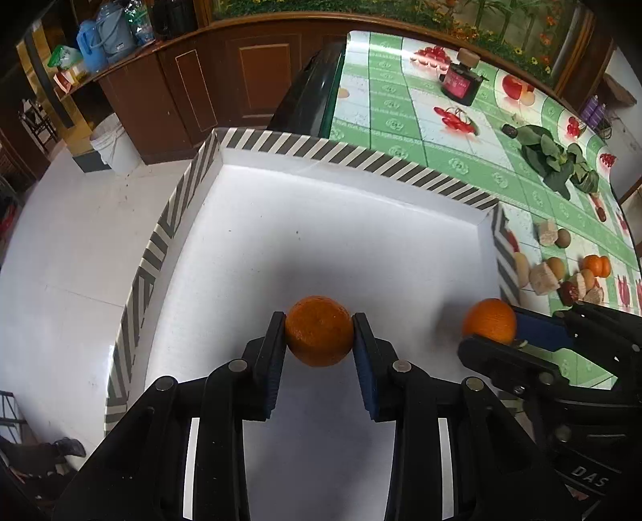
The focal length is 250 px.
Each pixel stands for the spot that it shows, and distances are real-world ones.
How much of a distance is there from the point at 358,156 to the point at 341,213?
0.042 metres

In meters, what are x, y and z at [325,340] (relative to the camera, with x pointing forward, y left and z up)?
(0.101, -0.003, -0.033)

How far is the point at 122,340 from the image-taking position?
0.290 ft

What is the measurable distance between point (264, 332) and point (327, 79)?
321 millimetres

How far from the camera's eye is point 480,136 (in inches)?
9.66

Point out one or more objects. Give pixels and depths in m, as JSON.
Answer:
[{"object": "dark bottle", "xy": [462, 80], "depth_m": 0.244}, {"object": "box", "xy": [321, 225], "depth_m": 0.164}, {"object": "green tablecloth", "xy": [441, 132], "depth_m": 0.238}]

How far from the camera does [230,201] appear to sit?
0.163m

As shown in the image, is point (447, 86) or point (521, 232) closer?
point (521, 232)

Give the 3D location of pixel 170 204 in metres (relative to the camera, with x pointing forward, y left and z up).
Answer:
(0.118, 0.083, 0.032)

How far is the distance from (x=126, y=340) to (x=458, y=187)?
0.230 metres

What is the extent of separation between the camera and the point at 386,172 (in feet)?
0.527

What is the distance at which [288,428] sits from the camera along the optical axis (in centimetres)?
11.4

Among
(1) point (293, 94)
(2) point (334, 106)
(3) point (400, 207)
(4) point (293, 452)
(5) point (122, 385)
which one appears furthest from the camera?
(1) point (293, 94)

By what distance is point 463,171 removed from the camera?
0.212m

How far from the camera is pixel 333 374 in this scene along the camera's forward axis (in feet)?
0.424

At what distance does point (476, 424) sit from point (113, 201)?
1744 millimetres

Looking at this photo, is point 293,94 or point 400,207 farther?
point 293,94

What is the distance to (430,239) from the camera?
6.70 inches
